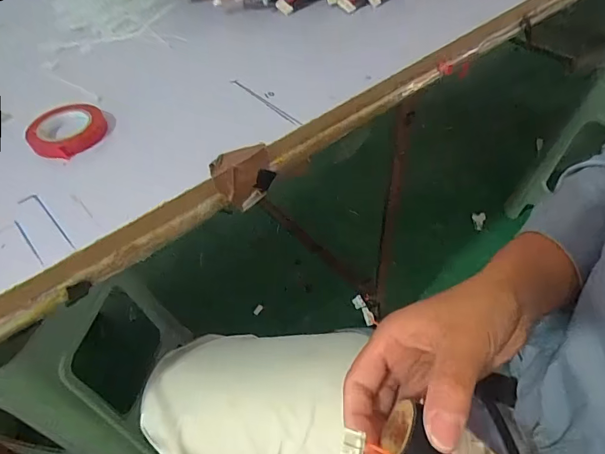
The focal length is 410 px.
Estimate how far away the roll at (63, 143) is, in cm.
34.5
